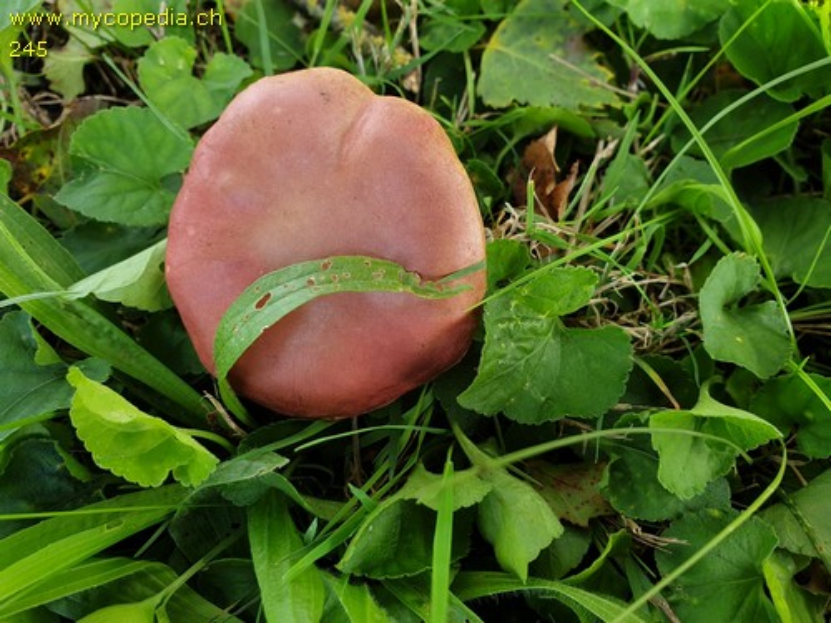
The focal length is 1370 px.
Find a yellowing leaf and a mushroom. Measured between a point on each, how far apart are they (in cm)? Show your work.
Yellowing leaf: at (133, 437), depth ≈ 39.6 cm
Mushroom: at (326, 208), depth ≈ 40.5 cm
Gap in the image plane ≈ 8.7 cm
Depth gap = 40.5 − 39.6 = 0.9 cm
Distance = √(gap in the image plane² + depth gap²) = √(8.7² + 0.9²) = 8.7 cm
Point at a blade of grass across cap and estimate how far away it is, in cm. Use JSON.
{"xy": [308, 289], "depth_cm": 39.5}
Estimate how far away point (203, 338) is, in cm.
41.6
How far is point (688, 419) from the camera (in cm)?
42.1
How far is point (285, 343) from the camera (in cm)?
40.6
